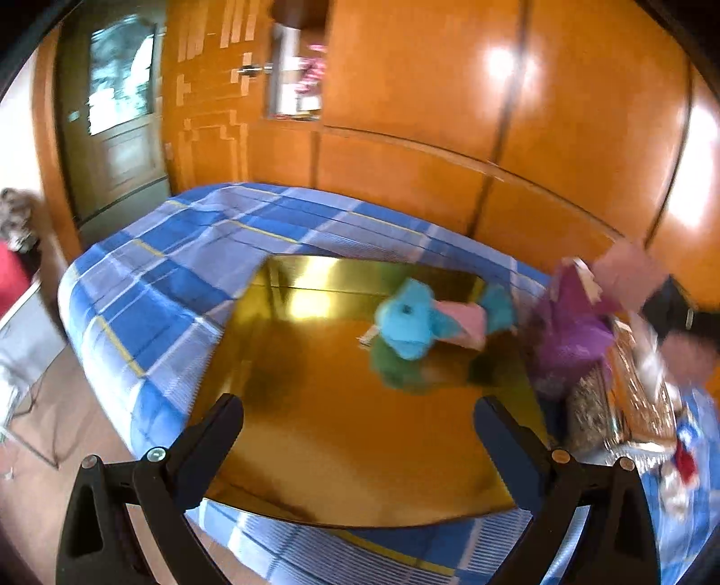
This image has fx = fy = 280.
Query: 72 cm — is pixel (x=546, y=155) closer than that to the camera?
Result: yes
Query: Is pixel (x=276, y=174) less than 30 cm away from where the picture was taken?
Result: no
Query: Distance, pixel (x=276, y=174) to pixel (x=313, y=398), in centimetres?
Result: The 3D distance between pixel (x=276, y=174) and pixel (x=313, y=398) comes to 63.6 cm.
